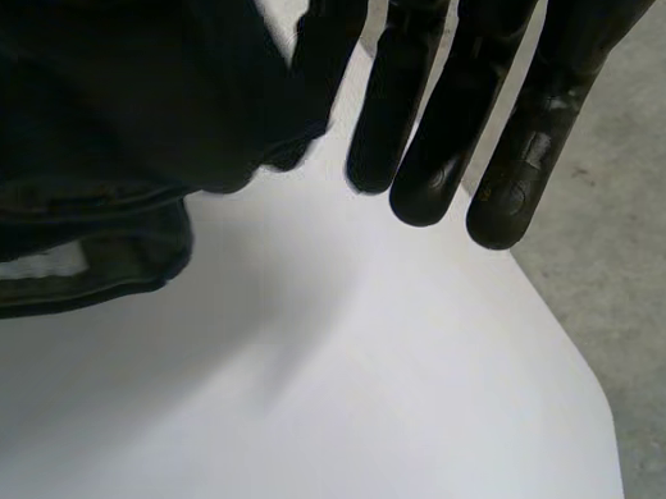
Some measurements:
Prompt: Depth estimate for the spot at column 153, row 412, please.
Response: 15.9 cm

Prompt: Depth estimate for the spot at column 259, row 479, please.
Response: 17.7 cm

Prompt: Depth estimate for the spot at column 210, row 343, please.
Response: 18.7 cm

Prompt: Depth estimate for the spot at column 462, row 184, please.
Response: 56.5 cm

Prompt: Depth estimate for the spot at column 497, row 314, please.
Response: 43.2 cm

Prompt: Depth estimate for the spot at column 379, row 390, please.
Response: 25.2 cm

